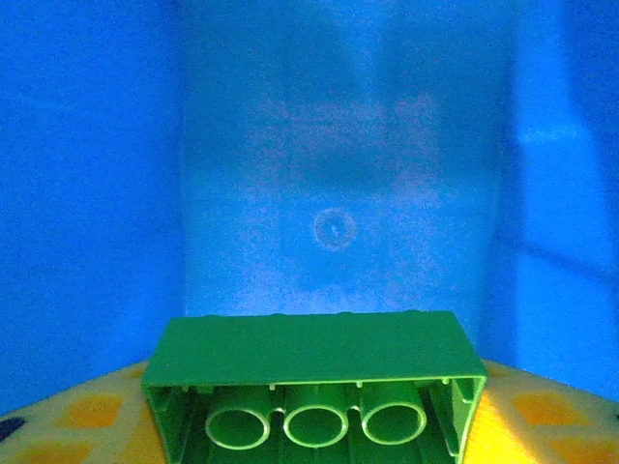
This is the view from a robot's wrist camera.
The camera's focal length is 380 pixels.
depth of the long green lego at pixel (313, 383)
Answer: approx. 0.072 m
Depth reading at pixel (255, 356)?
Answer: approx. 0.076 m
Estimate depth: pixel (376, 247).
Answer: approx. 0.154 m
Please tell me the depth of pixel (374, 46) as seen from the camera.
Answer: approx. 0.140 m
